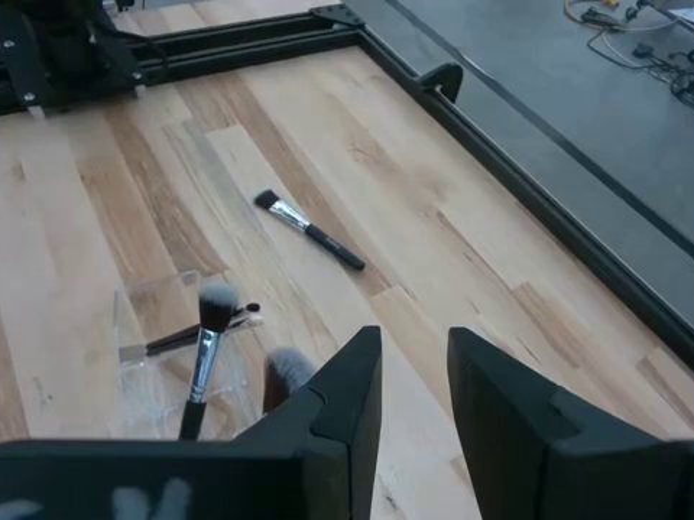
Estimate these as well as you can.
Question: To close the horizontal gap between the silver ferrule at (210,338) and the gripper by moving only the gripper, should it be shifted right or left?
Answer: left

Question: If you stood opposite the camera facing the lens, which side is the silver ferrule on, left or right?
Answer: right

